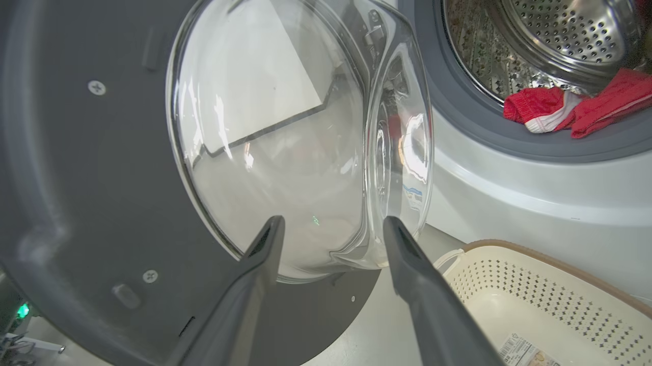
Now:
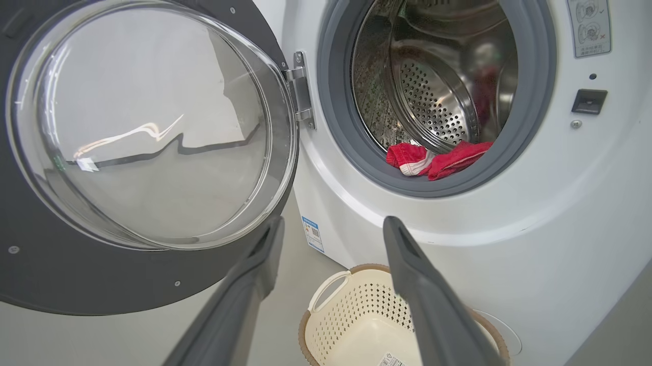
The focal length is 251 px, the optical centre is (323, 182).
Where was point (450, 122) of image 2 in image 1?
[591, 33]
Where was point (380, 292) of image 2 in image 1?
[501, 268]
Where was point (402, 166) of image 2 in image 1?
[529, 123]
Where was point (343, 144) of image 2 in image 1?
[441, 104]
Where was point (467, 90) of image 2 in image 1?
out of view
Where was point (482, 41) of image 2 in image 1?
out of view
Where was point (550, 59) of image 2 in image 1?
out of view
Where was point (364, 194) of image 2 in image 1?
[474, 160]
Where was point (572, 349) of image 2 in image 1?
out of view
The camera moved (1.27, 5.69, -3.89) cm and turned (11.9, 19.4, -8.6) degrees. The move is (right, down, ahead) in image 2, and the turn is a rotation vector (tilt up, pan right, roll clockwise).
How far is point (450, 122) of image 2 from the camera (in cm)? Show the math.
In image 1: (591, 33)
Lens distortion: too large to triangulate
Depth ≈ 65.6 cm
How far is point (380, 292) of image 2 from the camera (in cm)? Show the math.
In image 1: (501, 268)
Lens distortion: small
Corrected for the turn = (501, 268) rotated by (-11.9, -19.4, 8.6) degrees = (389, 332)
Parallax in y = 332 - 292 = 40 px
Pixels from centre = 332 - 182 = 150 px
Depth = (focal length * move down - pixels from centre * move ahead) / parallax = (251 * 5.69 - 150 * (-3.89)) / 40 = (1428.19 - (-583.5)) / 40 = 2011.69 / 40 = 50.3 cm
